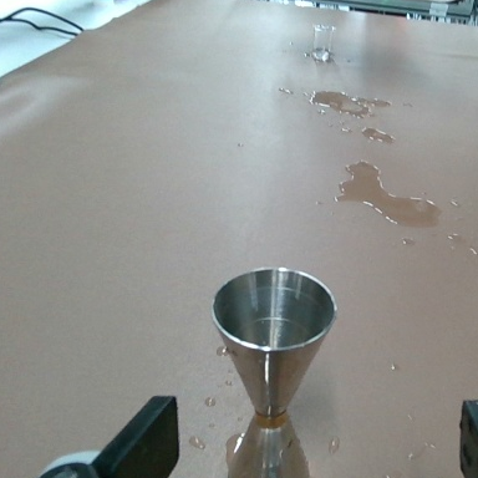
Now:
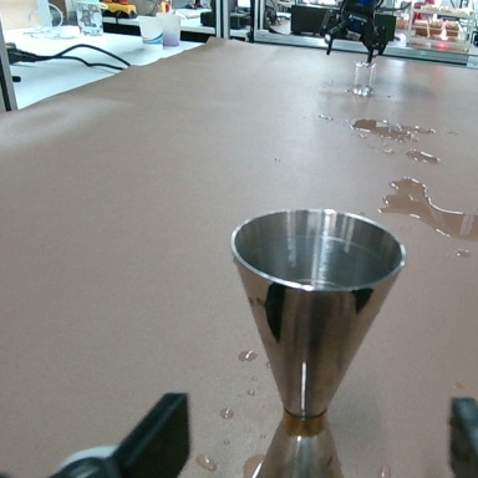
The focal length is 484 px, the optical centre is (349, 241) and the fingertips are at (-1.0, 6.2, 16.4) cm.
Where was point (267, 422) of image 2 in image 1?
[242, 407]
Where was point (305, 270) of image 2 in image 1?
[265, 312]
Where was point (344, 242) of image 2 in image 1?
[294, 291]
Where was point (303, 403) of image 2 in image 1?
[268, 407]
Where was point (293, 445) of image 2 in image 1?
[262, 434]
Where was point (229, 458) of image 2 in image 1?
[215, 438]
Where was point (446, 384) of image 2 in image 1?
[385, 366]
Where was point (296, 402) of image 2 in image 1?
[264, 410]
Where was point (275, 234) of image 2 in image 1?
[240, 290]
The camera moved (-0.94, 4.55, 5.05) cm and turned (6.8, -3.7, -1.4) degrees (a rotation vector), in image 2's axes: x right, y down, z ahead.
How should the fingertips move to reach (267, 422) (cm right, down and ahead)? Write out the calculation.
In image 1: (242, 407)
Lens distortion: small
Without the rotation = (242, 407) rotated by (-6.8, 3.7, 1.4) degrees = (265, 469)
Disparity in y = 469 - 422 = 47 px
Pixels from centre = 469 - 241 = 228 px
Depth = (focal length * move down - pixels from centre * move ahead) / disparity = (484 * 4.55 - 228 * 5.05) / 47 = (2202.2 - 1151.4) / 47 = 1050.8 / 47 = 22.4 cm
Right of the camera = (x - centre x) * depth / focal length = (267 - 349) * 22.4 / 484 = -3.8 cm
Down from the camera = (y - centre y) * depth / focal length = (422 - 241) * 22.4 / 484 = 8.4 cm
Offset = (right, down, depth) - fingertips = (-3.8, 8.4, 22.4) - (-1.0, 6.2, 16.4) = (-2.8, 2.2, 6.0) cm
If I closed now, would that point be between the fingertips? no
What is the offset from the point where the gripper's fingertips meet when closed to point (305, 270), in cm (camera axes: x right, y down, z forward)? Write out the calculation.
In image 1: (265, 312)
Lens distortion: small
Without the rotation = (265, 312) rotated by (-6.8, 3.7, 1.4) degrees = (293, 369)
Disparity in y = 369 - 270 = 99 px
Pixels from centre = 369 - 241 = 128 px
Depth = (focal length * move down - pixels from centre * move ahead) / disparity = (484 * 4.55 - 128 * 5.05) / 99 = (2202.2 - 646.4) / 99 = 1555.8 / 99 = 15.7 cm
Right of the camera = (x - centre x) * depth / focal length = (305 - 349) * 15.7 / 484 = -1.4 cm
Down from the camera = (y - centre y) * depth / focal length = (270 - 241) * 15.7 / 484 = 0.9 cm
Offset = (right, down, depth) - fingertips = (-1.4, 0.9, 15.7) - (-1.0, 6.2, 16.4) = (-0.4, -5.3, -0.7) cm
If I closed now, would that point be between the fingertips? no
